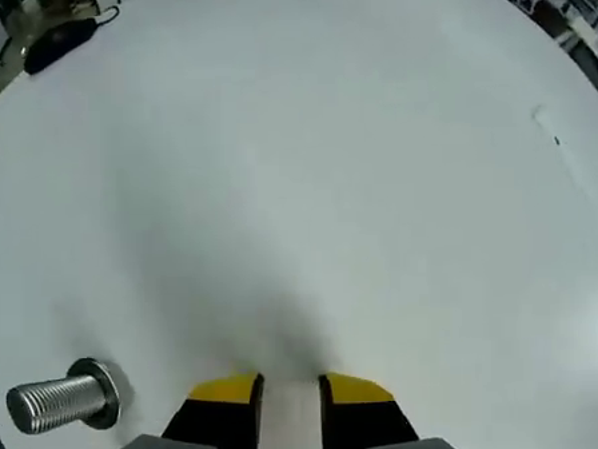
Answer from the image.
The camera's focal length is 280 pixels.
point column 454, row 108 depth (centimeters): 19.5
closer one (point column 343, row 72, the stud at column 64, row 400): stud at column 64, row 400
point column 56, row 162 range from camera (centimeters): 15.7
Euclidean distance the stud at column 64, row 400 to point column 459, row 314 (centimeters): 19.9
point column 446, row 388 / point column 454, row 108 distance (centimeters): 20.5
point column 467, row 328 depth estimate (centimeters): 13.8
